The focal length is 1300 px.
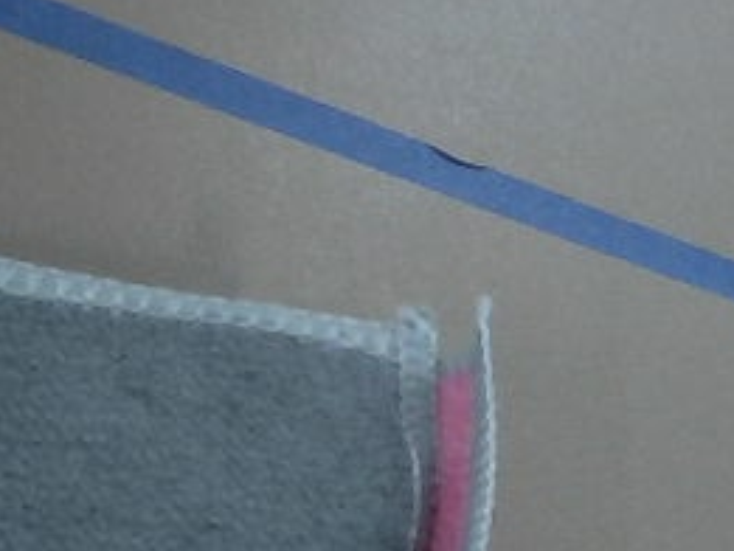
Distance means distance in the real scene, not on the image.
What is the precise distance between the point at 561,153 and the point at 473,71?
0.087 ft

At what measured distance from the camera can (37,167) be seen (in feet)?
0.781

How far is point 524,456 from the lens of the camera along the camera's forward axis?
26.1cm

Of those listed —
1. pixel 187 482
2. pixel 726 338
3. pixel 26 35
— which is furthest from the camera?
pixel 726 338

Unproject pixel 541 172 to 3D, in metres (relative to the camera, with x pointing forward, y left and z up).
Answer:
(0.288, -0.038, 0.022)

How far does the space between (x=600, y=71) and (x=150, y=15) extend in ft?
0.350

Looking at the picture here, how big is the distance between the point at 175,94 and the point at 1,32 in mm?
34

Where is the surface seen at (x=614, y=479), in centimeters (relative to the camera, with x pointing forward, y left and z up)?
(26.9, -5.1, -4.2)

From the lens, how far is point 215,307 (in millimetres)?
214

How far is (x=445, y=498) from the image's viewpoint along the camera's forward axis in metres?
0.212

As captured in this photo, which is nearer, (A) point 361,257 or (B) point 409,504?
(B) point 409,504

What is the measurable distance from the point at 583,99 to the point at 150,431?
0.144 meters

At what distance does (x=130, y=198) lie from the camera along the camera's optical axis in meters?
0.244

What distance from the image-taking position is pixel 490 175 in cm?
28.2

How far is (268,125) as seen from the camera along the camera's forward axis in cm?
26.1

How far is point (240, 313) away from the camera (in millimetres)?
215

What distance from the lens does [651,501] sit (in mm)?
271

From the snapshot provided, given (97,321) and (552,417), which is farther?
(552,417)

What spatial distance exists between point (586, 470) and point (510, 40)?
9.8 cm

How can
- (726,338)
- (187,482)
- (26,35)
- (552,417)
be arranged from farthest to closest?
(726,338) → (552,417) → (26,35) → (187,482)

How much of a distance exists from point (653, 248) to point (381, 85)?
2.86 inches

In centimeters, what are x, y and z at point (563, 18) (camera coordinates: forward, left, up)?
(30.5, -4.5, 5.9)

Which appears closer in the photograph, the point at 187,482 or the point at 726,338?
the point at 187,482
